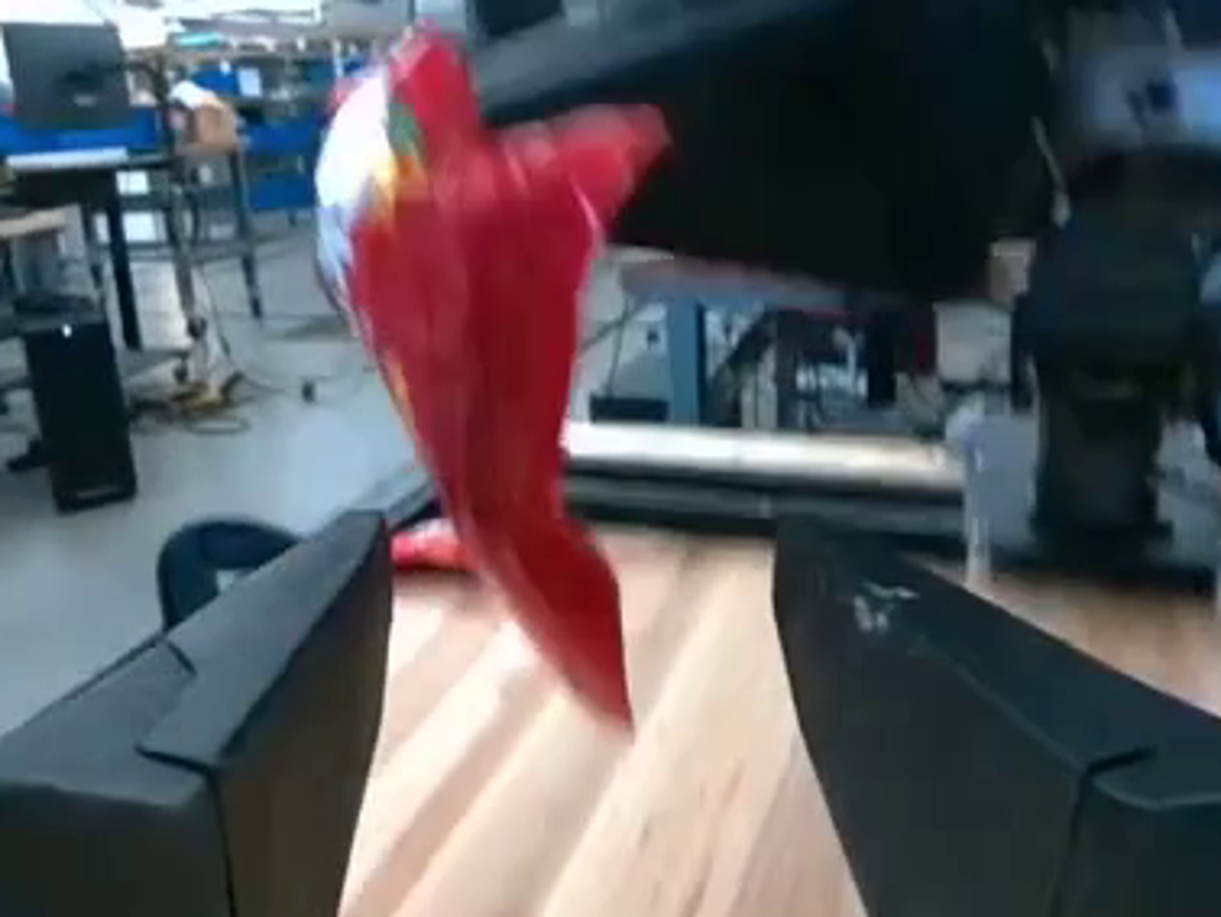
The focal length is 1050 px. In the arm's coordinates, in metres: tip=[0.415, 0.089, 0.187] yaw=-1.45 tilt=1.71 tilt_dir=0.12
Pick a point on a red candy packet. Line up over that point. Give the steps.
Red candy packet: at (467, 208)
Spot straight below the gripper: (595, 567)
Error right in the image ≈ -0.011 m
Error up in the image ≈ -0.002 m
Image right, in the arm's axes = (cos(yaw), sin(yaw)) = (cos(-1.45), sin(-1.45)) = (0.121, -0.993)
Image up, in the arm's axes = (-sin(yaw), cos(yaw)) = (0.993, 0.121)
Move = error right × image right + error up × image up = -0.011 × (0.121, -0.993) + (-0.002) × (0.993, 0.121) = (-0.003, 0.011) m
Target = tip + move = (0.415, 0.089) + (-0.003, 0.011) = (0.412, 0.100) m
Distance to move = √((-0.003)² + 0.011²) = 0.011 m
Lined up already (within 0.02 m)? 0.011 < 0.02, so yes
